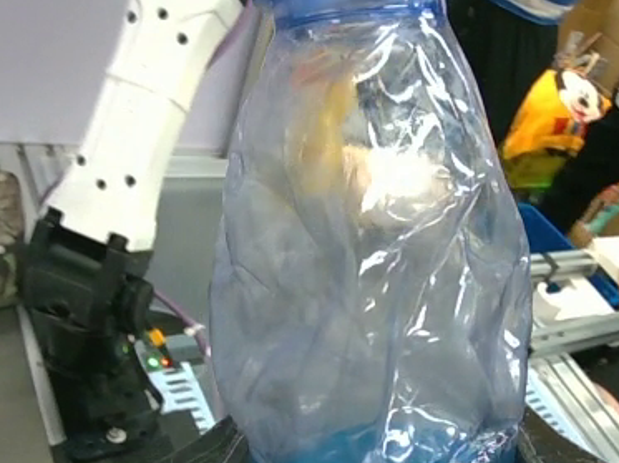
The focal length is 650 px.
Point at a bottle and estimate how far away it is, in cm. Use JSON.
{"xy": [369, 296], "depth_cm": 8.9}
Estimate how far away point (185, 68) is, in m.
0.42
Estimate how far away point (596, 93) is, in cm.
291.2
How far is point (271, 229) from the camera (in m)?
0.09
